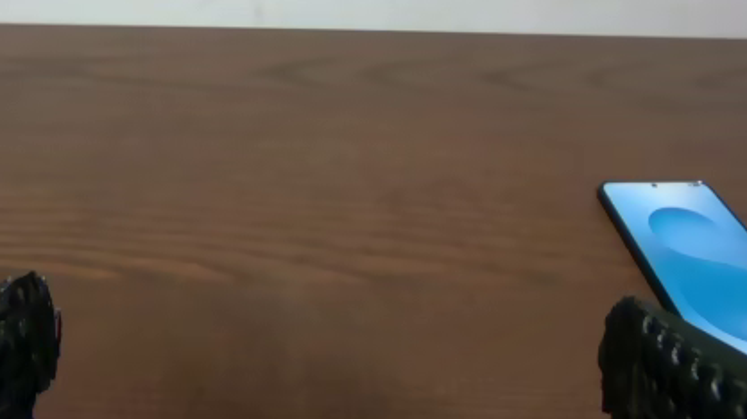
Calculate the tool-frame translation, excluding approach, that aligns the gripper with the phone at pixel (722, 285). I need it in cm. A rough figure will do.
Shift 21 cm right and 14 cm down.
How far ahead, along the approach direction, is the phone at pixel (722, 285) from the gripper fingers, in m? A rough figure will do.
Still 0.17 m.
